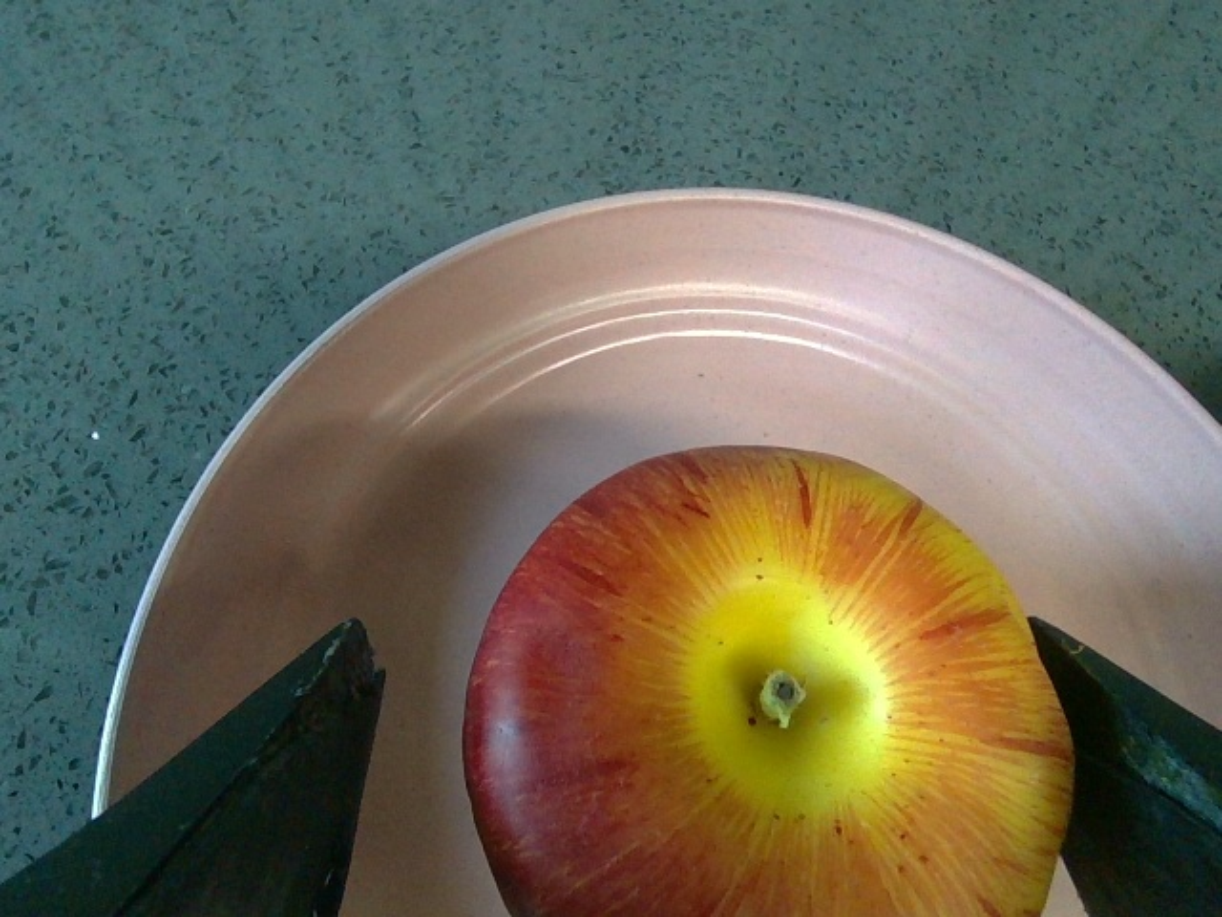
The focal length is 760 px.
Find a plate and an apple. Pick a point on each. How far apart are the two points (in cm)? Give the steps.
Plate: at (596, 335), depth ≈ 15.7 cm
Apple: at (760, 692), depth ≈ 7.6 cm
Gap across the image ≈ 5.3 cm
Depth gap = 15.7 − 7.6 = 8.1 cm
Distance = √(gap across the image² + depth gap²) = √(5.3² + 8.1²) = 9.7 cm
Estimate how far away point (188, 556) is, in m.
0.116
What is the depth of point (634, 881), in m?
0.067
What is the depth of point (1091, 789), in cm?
8.3
